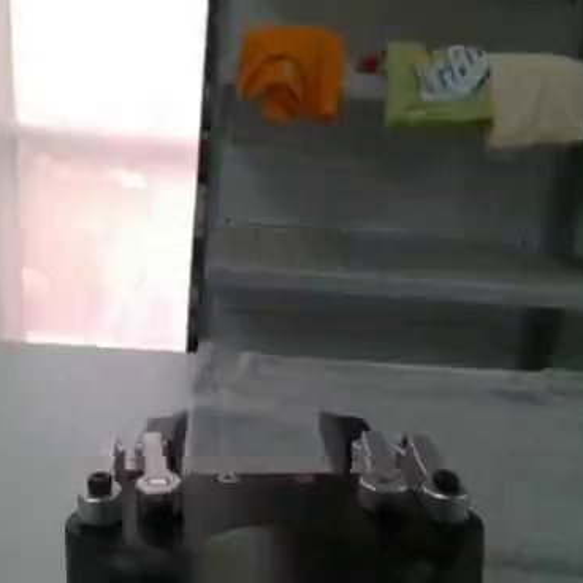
Query: Give me the depth of the cloth at pixel (292, 56). Measure in millimeters.
Result: 884
Query: Determine whether the fabric at pixel (415, 64) is wider than 70 mm.
Result: yes
Query: Please estimate how far the cloth at pixel (292, 56) lies from the fabric at pixel (415, 64). Measure in millimeters.
Result: 222
